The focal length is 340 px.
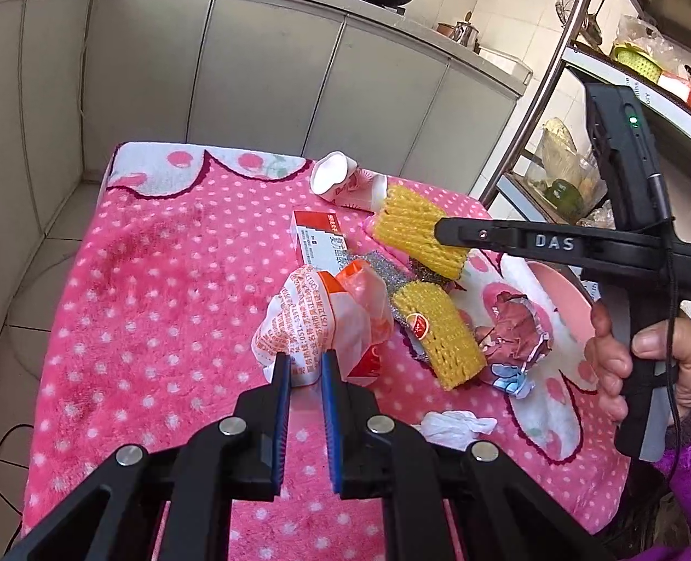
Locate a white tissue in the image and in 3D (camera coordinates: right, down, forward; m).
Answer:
[457,424], at (0.071, 0.088, 0.187)

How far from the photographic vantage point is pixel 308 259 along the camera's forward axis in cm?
25.1

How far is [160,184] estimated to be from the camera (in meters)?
0.28

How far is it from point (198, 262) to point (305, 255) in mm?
82

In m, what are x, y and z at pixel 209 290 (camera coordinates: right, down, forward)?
(-0.095, 0.007, 0.224)

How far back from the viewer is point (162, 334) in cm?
18.4

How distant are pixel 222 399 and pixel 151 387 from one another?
0.04 m

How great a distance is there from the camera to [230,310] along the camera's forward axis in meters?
0.22

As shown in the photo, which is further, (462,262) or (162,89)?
(162,89)

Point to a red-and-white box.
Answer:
(318, 239)

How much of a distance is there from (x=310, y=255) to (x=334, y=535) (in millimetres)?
192

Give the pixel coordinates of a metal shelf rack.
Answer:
[577,15]

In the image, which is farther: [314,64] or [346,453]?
[314,64]

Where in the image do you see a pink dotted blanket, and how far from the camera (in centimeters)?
(156, 288), 20.5 centimeters

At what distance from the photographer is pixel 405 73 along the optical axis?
0.97 metres

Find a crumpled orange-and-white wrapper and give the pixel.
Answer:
(325,321)

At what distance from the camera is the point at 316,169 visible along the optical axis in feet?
1.19

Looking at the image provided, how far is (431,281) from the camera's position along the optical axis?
0.28 m

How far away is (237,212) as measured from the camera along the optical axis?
11.73 inches

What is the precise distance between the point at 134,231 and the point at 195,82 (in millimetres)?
858

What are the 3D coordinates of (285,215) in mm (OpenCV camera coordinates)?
(-58, -63, 322)

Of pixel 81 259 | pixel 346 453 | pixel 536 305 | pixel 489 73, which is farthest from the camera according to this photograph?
pixel 489 73
